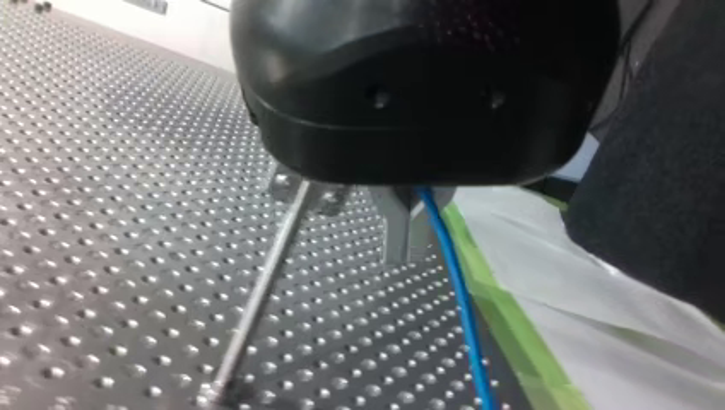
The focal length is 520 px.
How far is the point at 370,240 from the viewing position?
454 mm

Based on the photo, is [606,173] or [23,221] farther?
[606,173]

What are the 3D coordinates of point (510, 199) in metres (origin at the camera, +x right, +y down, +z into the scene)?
(0.221, -0.035, 0.810)

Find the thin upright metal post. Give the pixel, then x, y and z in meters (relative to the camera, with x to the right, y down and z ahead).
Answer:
(260, 289), at (-0.045, 0.029, 0.219)

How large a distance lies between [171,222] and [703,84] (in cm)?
71.4

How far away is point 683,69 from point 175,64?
712 mm

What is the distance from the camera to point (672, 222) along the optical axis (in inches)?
28.38

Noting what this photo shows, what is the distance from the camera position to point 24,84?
1.502 feet

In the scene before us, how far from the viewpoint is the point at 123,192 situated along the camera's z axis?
0.362m

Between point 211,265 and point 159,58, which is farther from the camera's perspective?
point 159,58

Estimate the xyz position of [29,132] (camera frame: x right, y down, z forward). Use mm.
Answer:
(-249, -65, 383)

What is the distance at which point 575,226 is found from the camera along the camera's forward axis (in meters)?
0.843

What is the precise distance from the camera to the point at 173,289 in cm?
29.0

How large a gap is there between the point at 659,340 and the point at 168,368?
0.470 m

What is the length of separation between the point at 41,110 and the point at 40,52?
0.547ft

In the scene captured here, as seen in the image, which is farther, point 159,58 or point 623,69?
point 623,69

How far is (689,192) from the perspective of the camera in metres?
0.707

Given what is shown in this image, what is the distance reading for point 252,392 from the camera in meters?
0.247
